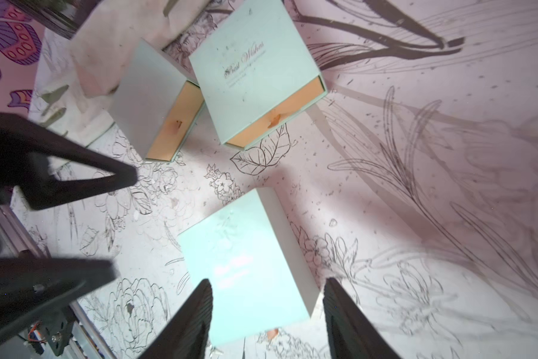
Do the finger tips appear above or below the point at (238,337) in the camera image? above
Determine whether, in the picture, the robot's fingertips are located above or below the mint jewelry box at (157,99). below
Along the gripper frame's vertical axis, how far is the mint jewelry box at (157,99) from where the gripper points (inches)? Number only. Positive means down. -2.4
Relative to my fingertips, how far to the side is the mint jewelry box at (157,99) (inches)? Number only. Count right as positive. -4.4
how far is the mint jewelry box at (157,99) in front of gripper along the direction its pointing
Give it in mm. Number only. 150
